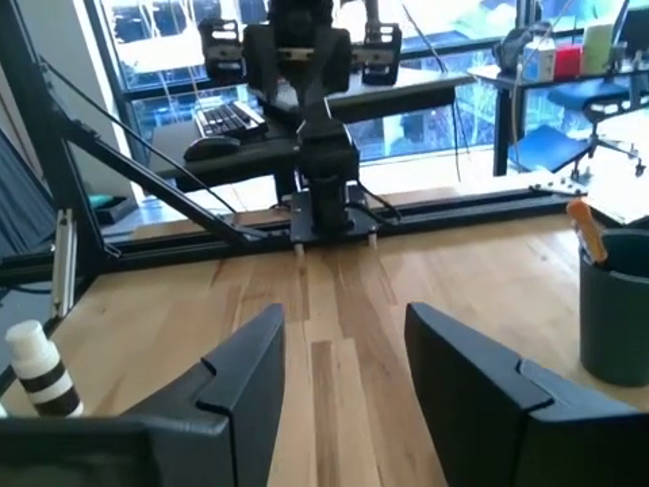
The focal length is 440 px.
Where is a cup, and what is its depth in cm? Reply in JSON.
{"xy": [636, 305], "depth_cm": 30.6}
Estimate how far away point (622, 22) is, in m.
2.123
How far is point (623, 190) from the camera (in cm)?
269.4
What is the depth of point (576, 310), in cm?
44.3
